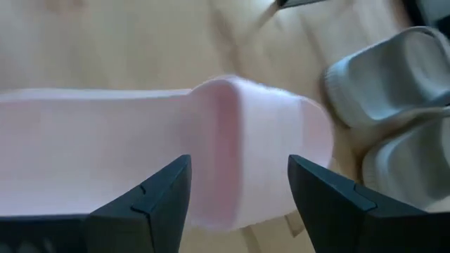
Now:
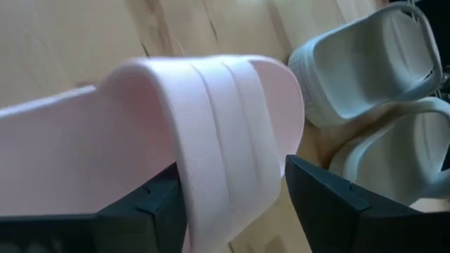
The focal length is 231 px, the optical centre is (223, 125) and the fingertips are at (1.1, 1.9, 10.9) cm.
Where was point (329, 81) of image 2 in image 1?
[360, 91]
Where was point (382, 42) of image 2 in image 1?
[405, 60]
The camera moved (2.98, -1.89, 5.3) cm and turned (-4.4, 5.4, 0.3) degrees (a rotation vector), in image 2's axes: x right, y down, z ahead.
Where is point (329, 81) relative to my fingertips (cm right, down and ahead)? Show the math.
In image 1: (360, 91)
Lens distortion: small
Without the rotation = (360, 91) rotated by (4.4, -5.4, -0.3) degrees = (333, 74)
Disparity in y = 74 - 81 = -7 px, too small to triangulate
Estimated depth ≈ 19.4 cm
Right of the camera = (x - centre x) * depth / focal length = (329 - 223) * 19.4 / 231 = 8.9 cm
Down from the camera = (y - centre y) * depth / focal length = (81 - 125) * 19.4 / 231 = -3.7 cm
From the fingertips = (right, down, depth) - fingertips = (8.9, -3.7, 19.4) - (1.1, 1.9, 10.9) = (7.8, -5.6, 8.5) cm
Between the fingers? no
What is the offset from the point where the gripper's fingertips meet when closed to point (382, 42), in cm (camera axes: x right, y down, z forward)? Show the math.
In image 1: (405, 60)
Lens distortion: small
Without the rotation = (405, 60) rotated by (4.4, -5.4, -0.3) degrees = (375, 45)
Disparity in x = 375 - 382 = -7 px, too small to triangulate
Estimated depth ≈ 25.3 cm
Right of the camera ≈ 17.6 cm
Down from the camera ≈ -9.3 cm
From the fingertips = (right, down, depth) - fingertips = (17.6, -9.3, 25.3) - (1.1, 1.9, 10.9) = (16.5, -11.2, 14.4) cm
Between the fingers? no
